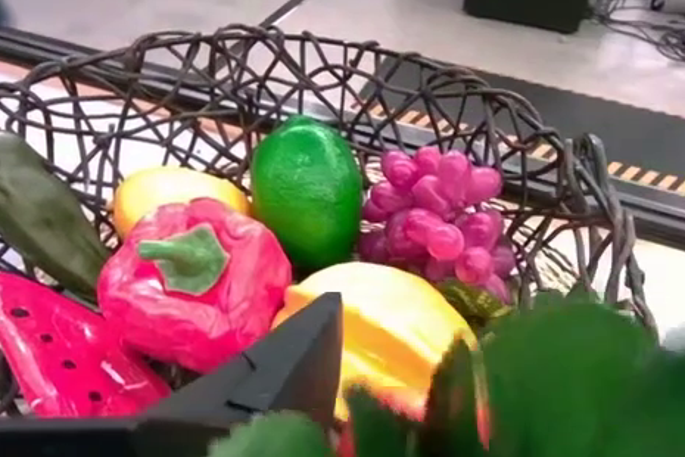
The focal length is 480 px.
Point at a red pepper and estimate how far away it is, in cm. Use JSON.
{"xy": [193, 286], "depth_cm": 19.1}
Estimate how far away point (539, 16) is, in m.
2.37
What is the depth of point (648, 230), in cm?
34.7
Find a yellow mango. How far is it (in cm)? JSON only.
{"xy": [377, 320], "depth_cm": 19.6}
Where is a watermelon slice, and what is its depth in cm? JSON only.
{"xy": [50, 360], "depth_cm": 19.0}
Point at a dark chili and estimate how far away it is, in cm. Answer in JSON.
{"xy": [21, 202], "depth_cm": 20.7}
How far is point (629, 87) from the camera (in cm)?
214.3
